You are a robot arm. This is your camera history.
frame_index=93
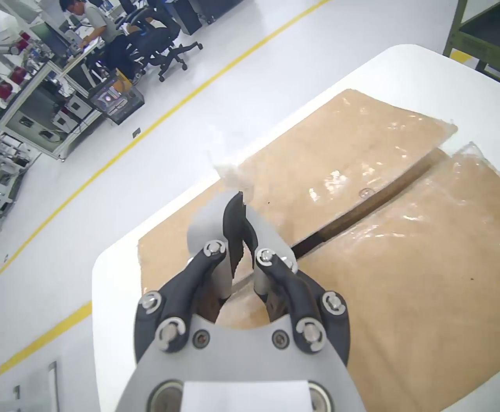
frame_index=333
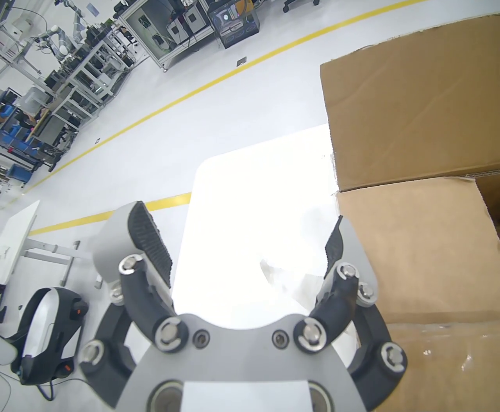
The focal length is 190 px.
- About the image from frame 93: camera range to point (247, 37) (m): 1.93
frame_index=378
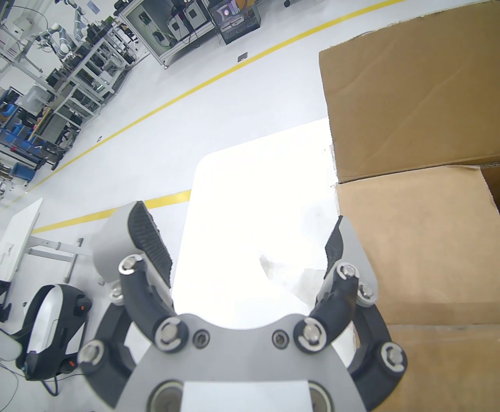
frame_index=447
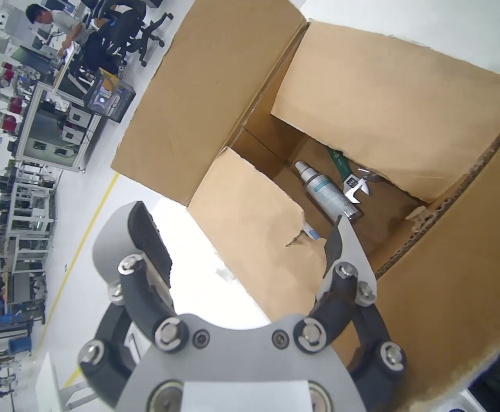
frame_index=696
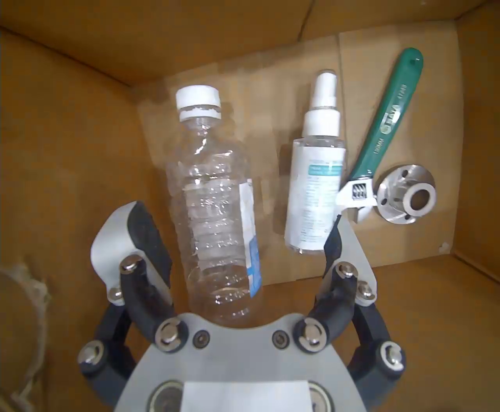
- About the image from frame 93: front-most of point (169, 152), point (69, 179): point (169, 152)
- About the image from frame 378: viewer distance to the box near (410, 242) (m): 0.15
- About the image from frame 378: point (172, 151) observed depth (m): 1.81
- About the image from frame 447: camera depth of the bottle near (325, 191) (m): 0.31
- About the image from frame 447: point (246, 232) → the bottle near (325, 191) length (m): 0.16
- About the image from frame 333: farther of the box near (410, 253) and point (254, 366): box near (410, 253)
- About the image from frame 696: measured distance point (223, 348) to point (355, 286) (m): 0.06
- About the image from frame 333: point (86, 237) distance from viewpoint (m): 1.93
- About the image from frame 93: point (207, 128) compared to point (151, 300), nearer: point (151, 300)
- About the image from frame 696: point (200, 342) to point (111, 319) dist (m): 0.04
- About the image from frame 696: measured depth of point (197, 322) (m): 0.06
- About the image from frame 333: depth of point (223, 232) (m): 0.44
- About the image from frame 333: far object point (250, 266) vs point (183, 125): point (183, 125)
